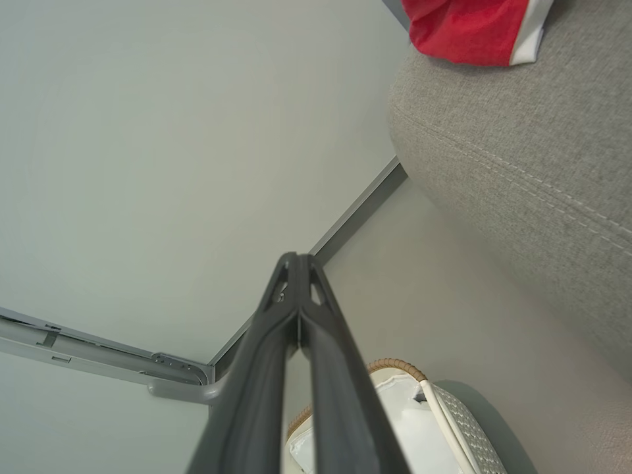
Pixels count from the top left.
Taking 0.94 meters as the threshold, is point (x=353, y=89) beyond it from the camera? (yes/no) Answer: no
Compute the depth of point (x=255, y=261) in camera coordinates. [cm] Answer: The depth is 76.8 centimeters.
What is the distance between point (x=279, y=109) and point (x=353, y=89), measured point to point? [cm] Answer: 14.5 centimeters
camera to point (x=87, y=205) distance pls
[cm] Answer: That's 58.5 centimeters.
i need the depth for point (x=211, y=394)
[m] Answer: Approximately 0.793 meters.
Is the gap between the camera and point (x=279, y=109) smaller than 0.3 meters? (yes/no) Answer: no
